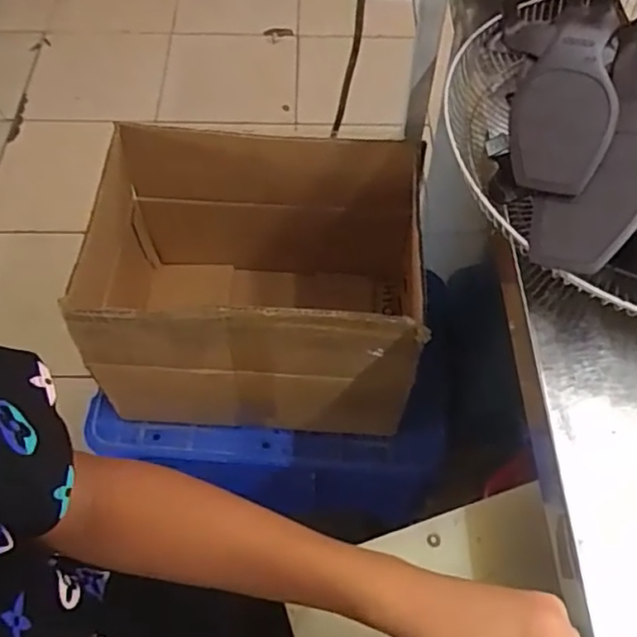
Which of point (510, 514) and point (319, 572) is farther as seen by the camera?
point (510, 514)

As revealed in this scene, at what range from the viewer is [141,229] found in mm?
1091

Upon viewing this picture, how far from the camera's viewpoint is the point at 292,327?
77.9 cm

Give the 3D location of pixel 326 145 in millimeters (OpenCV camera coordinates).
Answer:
(11, -245, 913)

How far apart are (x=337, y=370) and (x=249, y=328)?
0.139m

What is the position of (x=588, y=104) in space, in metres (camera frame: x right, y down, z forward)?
(0.218, -0.172, 0.520)

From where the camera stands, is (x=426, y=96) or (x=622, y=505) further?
(x=426, y=96)

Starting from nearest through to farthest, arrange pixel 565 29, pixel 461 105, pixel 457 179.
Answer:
pixel 565 29
pixel 461 105
pixel 457 179

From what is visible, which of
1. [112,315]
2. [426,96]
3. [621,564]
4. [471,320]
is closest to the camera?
[621,564]

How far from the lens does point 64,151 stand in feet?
5.892

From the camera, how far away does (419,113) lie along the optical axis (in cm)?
86.7

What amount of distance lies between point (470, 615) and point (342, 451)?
2.160 ft

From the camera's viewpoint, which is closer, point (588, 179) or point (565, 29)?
point (588, 179)

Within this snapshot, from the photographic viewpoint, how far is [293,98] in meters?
1.989

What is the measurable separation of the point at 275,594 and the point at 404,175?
2.199ft

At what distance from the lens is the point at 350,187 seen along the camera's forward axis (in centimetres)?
97.8

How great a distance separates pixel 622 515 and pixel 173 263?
2.937ft

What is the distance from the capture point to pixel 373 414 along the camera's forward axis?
0.950 m

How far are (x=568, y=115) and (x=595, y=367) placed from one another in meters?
0.209

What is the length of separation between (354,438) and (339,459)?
41mm

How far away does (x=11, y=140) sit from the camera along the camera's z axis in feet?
5.942

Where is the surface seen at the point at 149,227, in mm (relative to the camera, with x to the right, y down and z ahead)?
(-288, -154, 1097)

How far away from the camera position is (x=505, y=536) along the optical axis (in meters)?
0.579
